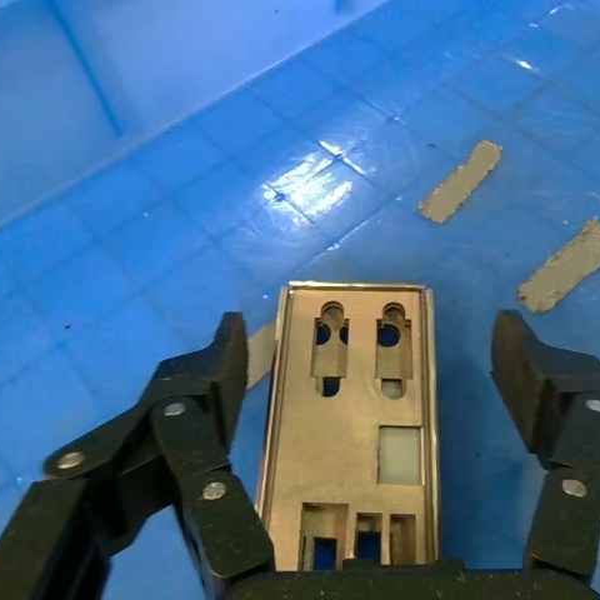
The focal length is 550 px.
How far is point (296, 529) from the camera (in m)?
0.14
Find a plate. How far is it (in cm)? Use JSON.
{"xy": [353, 413], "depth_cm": 15.9}
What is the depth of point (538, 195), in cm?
20.7
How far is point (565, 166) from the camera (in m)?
0.21
